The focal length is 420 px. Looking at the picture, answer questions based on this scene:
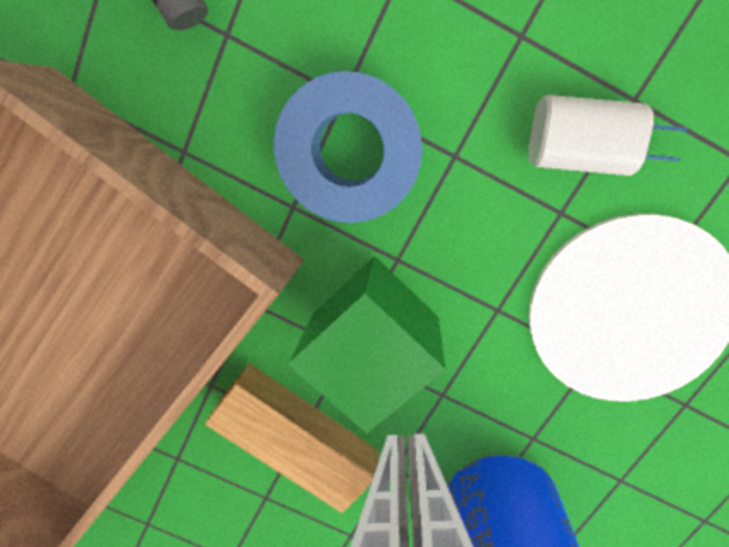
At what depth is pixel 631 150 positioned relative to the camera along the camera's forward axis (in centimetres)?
16.2

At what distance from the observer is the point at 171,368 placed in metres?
0.249

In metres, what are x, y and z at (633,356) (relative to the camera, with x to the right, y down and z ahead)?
(0.140, 0.042, 0.215)

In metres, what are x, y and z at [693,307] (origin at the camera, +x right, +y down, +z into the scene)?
(0.164, 0.016, 0.202)

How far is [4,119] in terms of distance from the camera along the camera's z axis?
190 mm

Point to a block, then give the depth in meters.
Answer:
[370, 346], 0.179 meters

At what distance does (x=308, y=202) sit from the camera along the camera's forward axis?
18.9cm

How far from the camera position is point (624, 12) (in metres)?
0.162

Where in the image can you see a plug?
[592, 135]

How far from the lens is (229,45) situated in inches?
7.29

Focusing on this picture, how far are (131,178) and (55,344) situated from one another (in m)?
0.135

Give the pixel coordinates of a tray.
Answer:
(36,313)

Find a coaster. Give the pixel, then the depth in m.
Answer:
[635,307], 0.205 m

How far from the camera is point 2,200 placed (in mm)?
222

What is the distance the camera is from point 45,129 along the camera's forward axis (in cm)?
16.5
